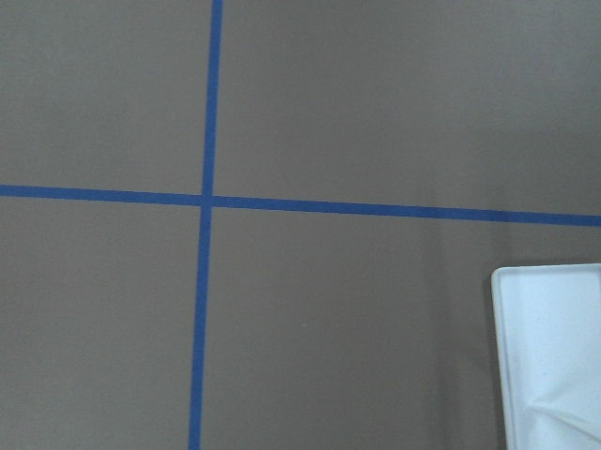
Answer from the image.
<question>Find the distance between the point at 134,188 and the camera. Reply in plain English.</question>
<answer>The depth of the point at 134,188 is 38.3 centimeters.</answer>
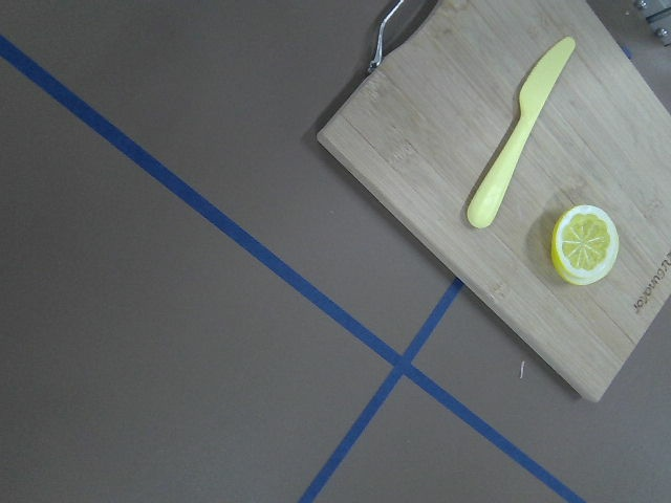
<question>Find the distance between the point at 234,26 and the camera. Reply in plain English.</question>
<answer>The depth of the point at 234,26 is 32.6 centimeters.</answer>
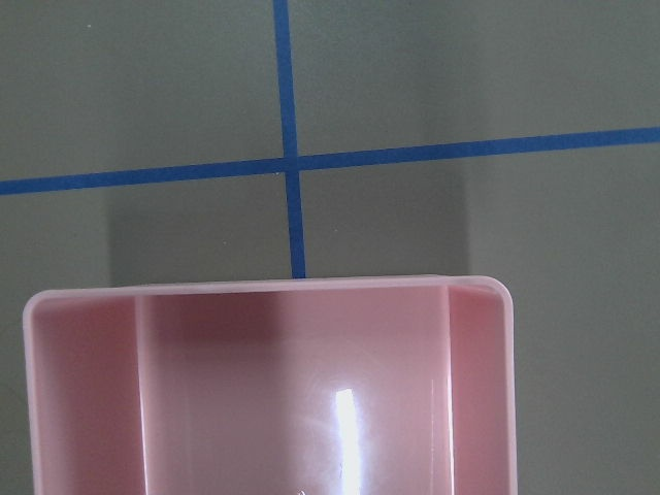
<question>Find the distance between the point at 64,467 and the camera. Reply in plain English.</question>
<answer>The depth of the point at 64,467 is 26.4 centimeters.</answer>
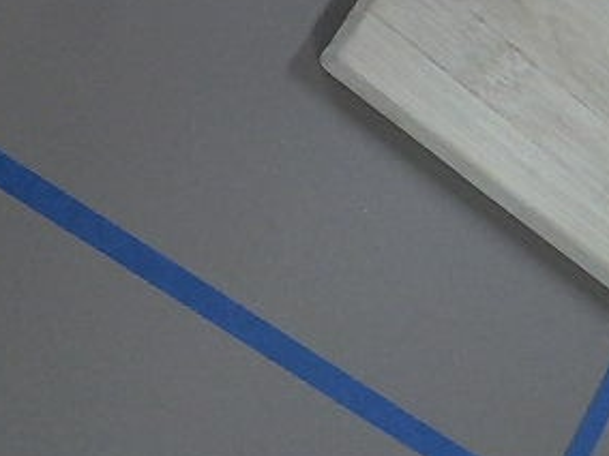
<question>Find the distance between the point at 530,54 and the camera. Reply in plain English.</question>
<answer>The depth of the point at 530,54 is 35.3 centimeters.</answer>
